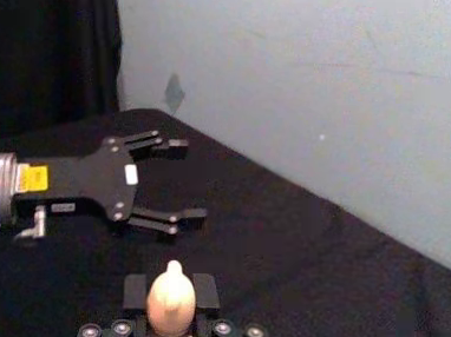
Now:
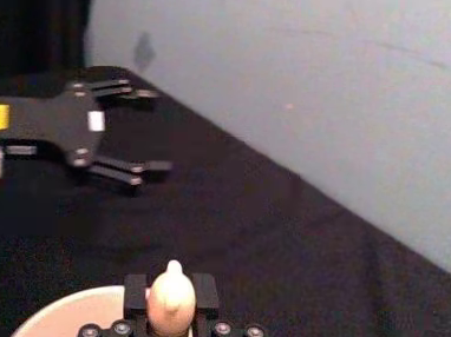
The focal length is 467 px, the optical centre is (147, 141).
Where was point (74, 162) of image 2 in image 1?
[113, 216]
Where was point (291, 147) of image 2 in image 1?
[327, 178]
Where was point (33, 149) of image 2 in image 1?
[74, 205]
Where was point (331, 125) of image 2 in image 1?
[365, 154]
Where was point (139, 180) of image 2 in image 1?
[177, 229]
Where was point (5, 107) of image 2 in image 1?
[46, 168]
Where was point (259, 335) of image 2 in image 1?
on the gripper
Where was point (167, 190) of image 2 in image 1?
[207, 230]
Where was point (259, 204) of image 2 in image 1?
[300, 238]
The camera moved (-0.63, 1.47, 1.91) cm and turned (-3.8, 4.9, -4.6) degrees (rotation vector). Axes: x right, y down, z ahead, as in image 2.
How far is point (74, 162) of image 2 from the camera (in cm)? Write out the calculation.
Same point in image 1: (113, 216)
Lens distortion: small
Corrected for the turn = (113, 216) rotated by (3.8, -4.9, 4.6) degrees = (68, 181)
Shift in y = 181 - 162 = 19 px
Pixels from centre = 181 - 141 = 40 px
Depth = (focal length * move down - pixels from centre * move ahead) / shift = (467 * 1.47 - 40 * 1.91) / 19 = (686.49 - 76.4) / 19 = 610.09 / 19 = 32.1 cm
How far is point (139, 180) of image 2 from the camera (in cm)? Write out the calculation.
Same point in image 1: (177, 229)
Lens distortion: small
Corrected for the turn = (177, 229) rotated by (3.8, -4.9, 4.6) degrees = (131, 198)
Shift in y = 198 - 180 = 18 px
Pixels from centre = 198 - 141 = 57 px
Depth = (focal length * move down - pixels from centre * move ahead) / shift = (467 * 1.47 - 57 * 1.91) / 18 = (686.49 - 108.87) / 18 = 577.62 / 18 = 32.1 cm
